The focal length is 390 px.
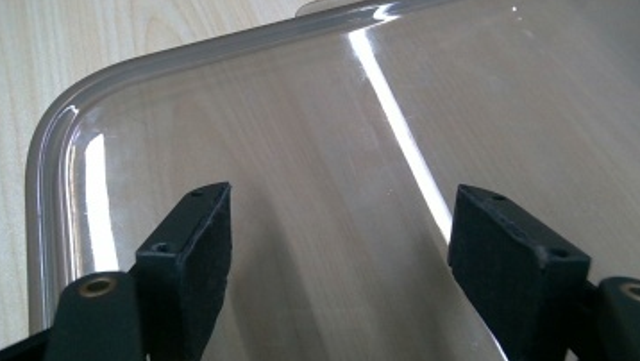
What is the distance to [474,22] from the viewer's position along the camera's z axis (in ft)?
0.498

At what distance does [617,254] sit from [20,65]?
217 millimetres

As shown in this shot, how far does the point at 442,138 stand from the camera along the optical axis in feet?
0.433

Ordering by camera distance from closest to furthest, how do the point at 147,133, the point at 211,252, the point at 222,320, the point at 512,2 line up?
the point at 211,252 < the point at 222,320 < the point at 147,133 < the point at 512,2

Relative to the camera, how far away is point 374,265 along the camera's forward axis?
11.5cm

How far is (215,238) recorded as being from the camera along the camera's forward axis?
0.078m

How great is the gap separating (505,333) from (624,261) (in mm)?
67

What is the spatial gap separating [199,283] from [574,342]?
6.5 cm

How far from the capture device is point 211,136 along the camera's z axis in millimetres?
133

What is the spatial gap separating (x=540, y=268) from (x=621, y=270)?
7.1 centimetres

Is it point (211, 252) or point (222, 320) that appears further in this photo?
point (222, 320)

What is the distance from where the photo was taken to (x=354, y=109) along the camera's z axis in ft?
0.448

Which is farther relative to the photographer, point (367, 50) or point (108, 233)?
point (367, 50)

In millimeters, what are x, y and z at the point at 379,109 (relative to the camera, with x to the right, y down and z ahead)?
(21, -25, 137)

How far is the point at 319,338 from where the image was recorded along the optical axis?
4.21 inches

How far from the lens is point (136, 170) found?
12.8 centimetres

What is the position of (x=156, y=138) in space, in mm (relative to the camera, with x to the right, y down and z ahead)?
(-57, -15, 133)
